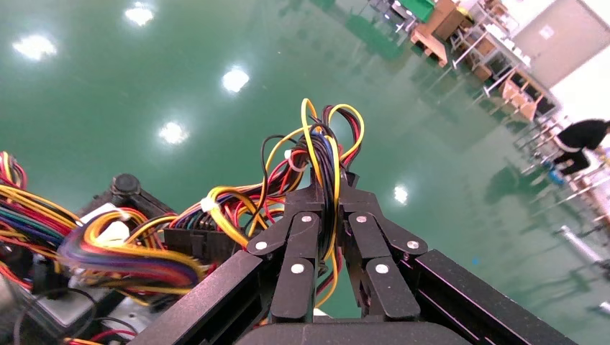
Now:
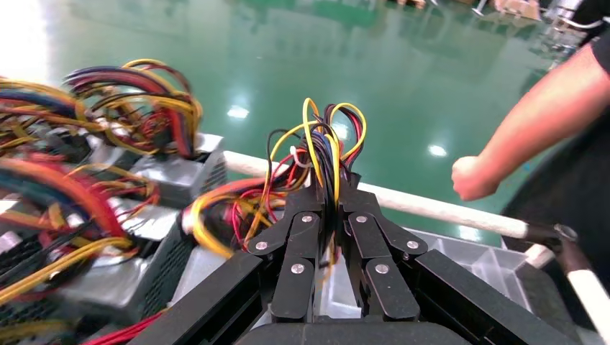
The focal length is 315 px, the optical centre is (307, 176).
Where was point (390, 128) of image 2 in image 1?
[370, 170]
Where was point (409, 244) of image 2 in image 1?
on the gripper
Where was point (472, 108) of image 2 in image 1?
[445, 179]
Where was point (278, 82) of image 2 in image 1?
[284, 78]
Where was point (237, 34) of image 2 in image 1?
[264, 8]
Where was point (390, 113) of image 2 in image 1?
[374, 155]
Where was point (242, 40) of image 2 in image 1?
[267, 17]
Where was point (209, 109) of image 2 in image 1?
[206, 78]
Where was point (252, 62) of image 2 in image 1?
[268, 45]
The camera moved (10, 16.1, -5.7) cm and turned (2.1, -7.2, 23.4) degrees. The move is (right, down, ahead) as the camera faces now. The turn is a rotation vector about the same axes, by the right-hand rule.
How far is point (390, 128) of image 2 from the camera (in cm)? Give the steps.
In image 1: (370, 170)
Lens distortion: small
Without the rotation = (370, 170) rotated by (-2.1, 7.2, -23.4) degrees = (406, 148)
Shift in y = 148 - 128 = 20 px
Pixels from centre = 148 - 176 = -28 px
Depth = (focal length * move down - pixels from centre * move ahead) / shift = (315 * 16.1 - (-28) * (-5.7)) / 20 = (5071.5 - 159.6) / 20 = 4911.9 / 20 = 245.6 cm
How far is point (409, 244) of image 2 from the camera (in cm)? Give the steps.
In image 1: it moves with the camera, so can't triangulate
Estimated depth: about 10.3 cm
